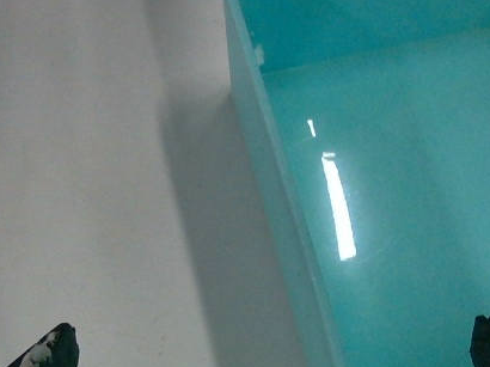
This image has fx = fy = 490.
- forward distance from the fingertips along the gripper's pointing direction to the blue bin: 8 in
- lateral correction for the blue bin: right 4 in
